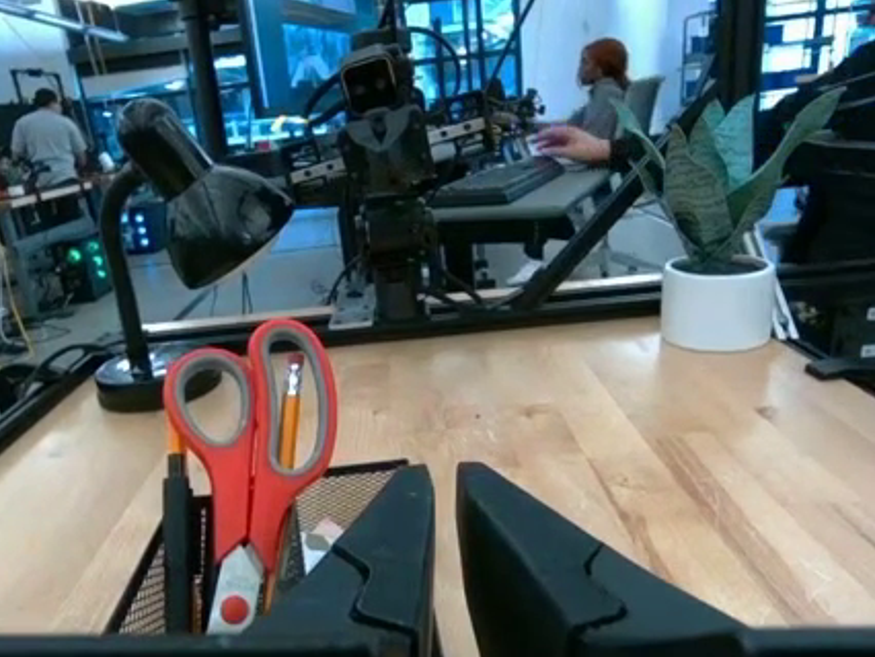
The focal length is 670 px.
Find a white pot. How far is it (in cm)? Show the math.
Pixel: (719, 306)
Edge pixels: (662, 303), (773, 303)
Size in pixels = 773 − 662 = 111 px
True size ≈ 10.0 cm
Distance = focal length × true size / size in pixels = 670 × 10.0 / 111 = 60.4 cm
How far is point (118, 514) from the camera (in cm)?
47.4
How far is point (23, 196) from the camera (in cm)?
408.2
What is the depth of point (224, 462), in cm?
26.3
